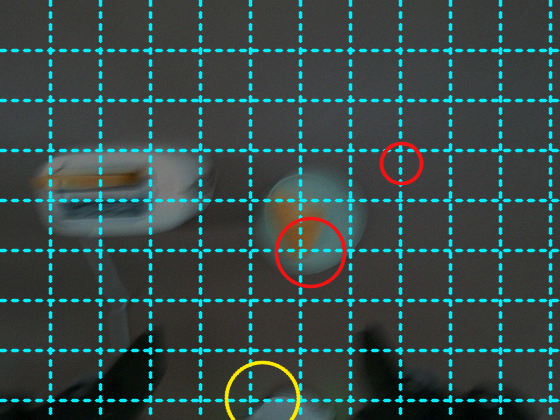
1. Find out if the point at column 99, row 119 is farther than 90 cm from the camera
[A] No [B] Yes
A
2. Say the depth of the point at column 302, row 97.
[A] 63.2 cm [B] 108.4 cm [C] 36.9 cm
A
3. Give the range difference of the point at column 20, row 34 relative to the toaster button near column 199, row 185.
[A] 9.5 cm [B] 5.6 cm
A
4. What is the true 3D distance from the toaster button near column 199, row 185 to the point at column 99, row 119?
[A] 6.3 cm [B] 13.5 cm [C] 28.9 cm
C
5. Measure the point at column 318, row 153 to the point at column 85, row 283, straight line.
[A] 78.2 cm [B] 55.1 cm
B
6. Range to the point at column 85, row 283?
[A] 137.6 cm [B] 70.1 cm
B
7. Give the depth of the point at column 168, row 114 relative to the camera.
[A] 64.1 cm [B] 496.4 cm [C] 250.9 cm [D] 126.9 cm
A
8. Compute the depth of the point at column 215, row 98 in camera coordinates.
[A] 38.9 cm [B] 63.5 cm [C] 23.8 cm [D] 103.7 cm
B
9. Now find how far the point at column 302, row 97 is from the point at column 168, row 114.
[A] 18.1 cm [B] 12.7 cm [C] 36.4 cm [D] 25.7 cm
D
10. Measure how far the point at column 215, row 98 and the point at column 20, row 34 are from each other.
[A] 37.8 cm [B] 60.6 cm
A
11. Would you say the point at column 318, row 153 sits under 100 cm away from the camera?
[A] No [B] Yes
B
